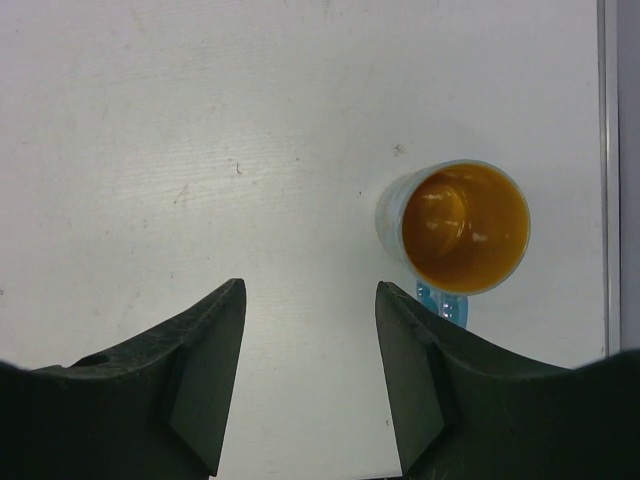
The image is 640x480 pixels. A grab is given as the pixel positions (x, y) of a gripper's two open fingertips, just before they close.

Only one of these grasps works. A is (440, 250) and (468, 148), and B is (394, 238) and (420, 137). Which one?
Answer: A

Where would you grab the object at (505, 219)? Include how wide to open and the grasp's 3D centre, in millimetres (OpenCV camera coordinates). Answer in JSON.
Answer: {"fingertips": [[378, 248], [474, 155]], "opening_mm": 90, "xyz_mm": [74, -25, 269]}

